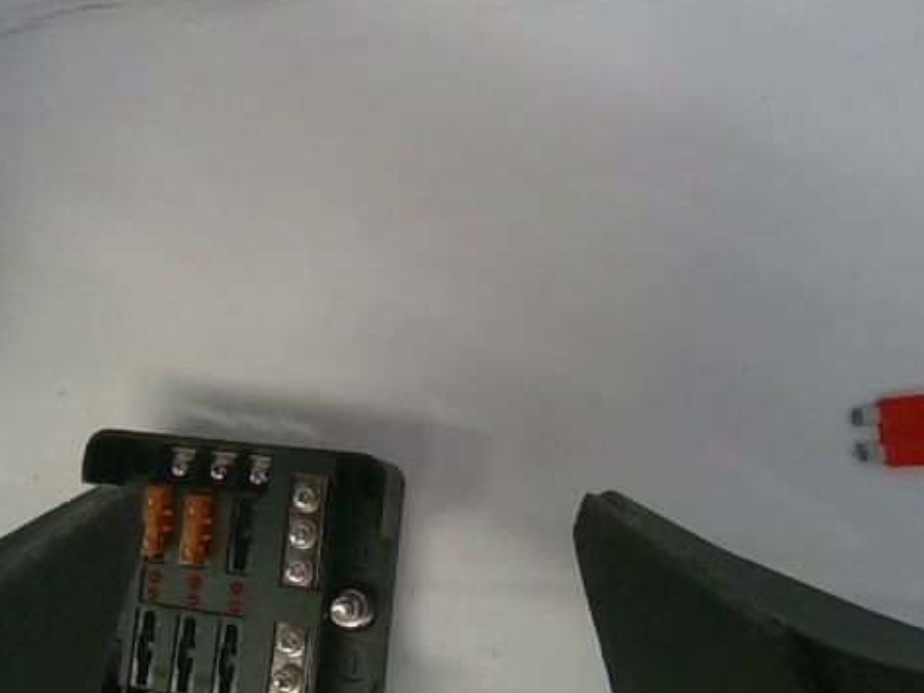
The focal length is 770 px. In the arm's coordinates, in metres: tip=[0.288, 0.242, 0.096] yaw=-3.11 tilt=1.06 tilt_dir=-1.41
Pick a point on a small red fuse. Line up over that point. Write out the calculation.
Small red fuse: at (907, 426)
Spot straight below the gripper: (414, 518)
Gap right in the image ~ 0.132 m
Gap up in the image ~ 0.022 m
Image right, in the arm's axes = (cos(yaw), sin(yaw)) = (cos(-3.11), sin(-3.11)) = (-1.000, -0.032)
Image up, in the arm's axes = (-sin(yaw), cos(yaw)) = (0.032, -1.000)
Move = gap right * image right + gap up * image up = 0.132 * (-1.000, -0.032) + 0.022 * (0.032, -1.000) = (-0.131, -0.026) m
New position = tip + move = (0.288, 0.242) + (-0.131, -0.026) = (0.157, 0.216) m
Length of the move = sqrt((-0.131)**2 + (-0.026)**2) = 0.134 m
Lined up to begin with (within 0.02 m)? 0.134 >= 0.02, so no
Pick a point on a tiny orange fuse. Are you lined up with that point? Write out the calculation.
Tiny orange fuse: at (157, 506)
Spot straight below the gripper: (414, 518)
Gap right in the image ~ -0.067 m
Gap up in the image ~ 0.002 m
Image right, in the arm's axes = (cos(yaw), sin(yaw)) = (cos(-3.11), sin(-3.11)) = (-1.000, -0.032)
Image up, in the arm's axes = (-sin(yaw), cos(yaw)) = (0.032, -1.000)
Move = gap right * image right + gap up * image up = -0.067 * (-1.000, -0.032) + 0.002 * (0.032, -1.000) = (0.067, 0.000) m
New position = tip + move = (0.288, 0.242) + (0.067, 0.000) = (0.355, 0.242) m
Length of the move = sqrt(0.067**2 + 0.000**2) = 0.067 m
Lined up (within 0.02 m)? 0.067 >= 0.02, so no
